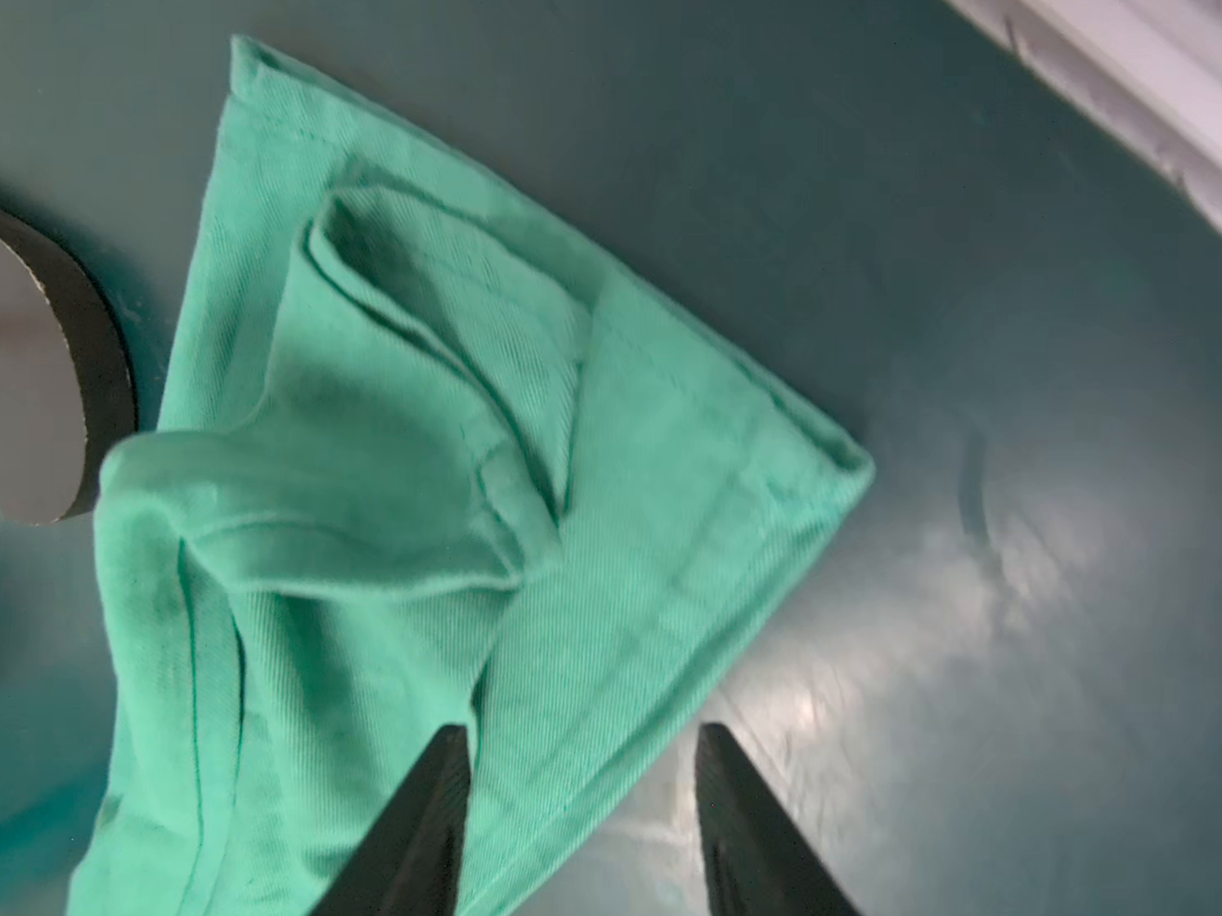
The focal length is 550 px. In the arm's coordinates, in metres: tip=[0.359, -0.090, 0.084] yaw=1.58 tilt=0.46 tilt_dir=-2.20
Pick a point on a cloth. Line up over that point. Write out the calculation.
Cloth: pixel (477, 500)
Where the gripper would land: (652, 594)
Gap right in the image ≈ -0.049 m
Gap up in the image ≈ 0.025 m
Image right, in the arm's axes = (cos(yaw), sin(yaw)) = (cos(1.58), sin(1.58)) = (-0.009, 1.000)
Image up, in the arm's axes = (-sin(yaw), cos(yaw)) = (-1.000, -0.009)
Move = gap right * image right + gap up * image up = -0.049 * (-0.009, 1.000) + 0.025 * (-1.000, -0.009) = (-0.025, -0.049) m
Goal = tip + move = (0.359, -0.090) + (-0.025, -0.049) = (0.334, -0.139) m
Length of the move = sqrt((-0.025)^2 + (-0.049)^2) = 0.055 m
Lined up to begin with (within 0.02 m)? 0.055 >= 0.02, so no
